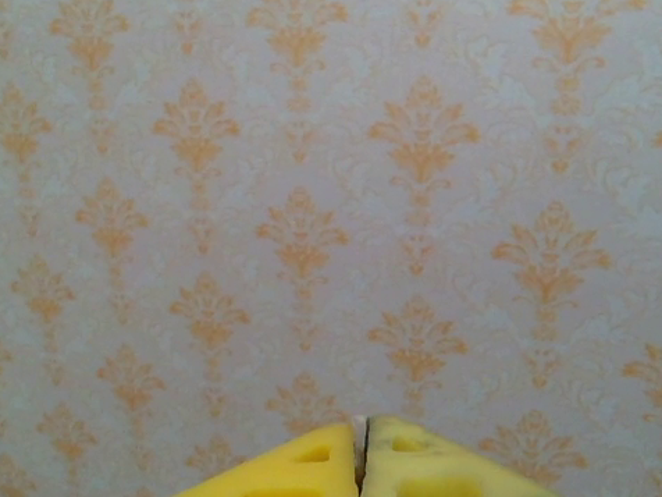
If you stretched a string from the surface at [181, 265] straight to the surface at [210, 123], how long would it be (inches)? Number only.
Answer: 3.8
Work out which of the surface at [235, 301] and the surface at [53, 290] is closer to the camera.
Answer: surface at [235, 301]
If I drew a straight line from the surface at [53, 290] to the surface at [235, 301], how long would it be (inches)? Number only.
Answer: 6.1
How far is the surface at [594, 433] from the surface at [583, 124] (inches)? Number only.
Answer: 6.7
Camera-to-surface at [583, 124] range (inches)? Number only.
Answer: 10.2
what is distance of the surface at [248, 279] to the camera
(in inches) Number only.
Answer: 13.9
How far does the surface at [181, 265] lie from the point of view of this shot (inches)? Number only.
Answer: 14.6
